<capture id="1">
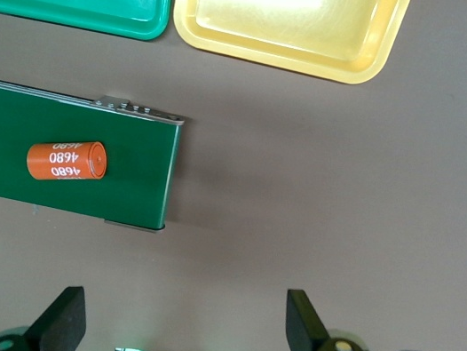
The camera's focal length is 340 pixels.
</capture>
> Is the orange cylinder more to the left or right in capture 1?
left
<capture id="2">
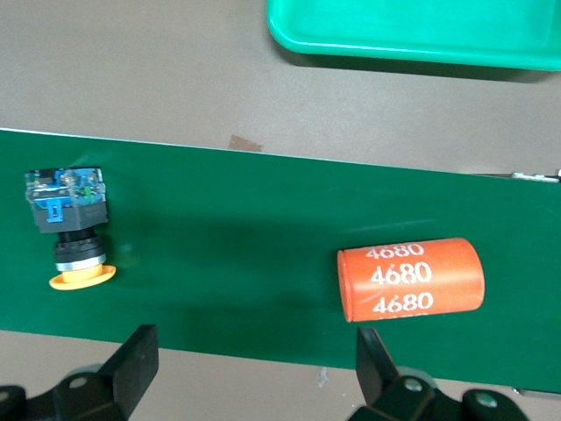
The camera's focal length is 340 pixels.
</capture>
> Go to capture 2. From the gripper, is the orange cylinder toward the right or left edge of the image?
right
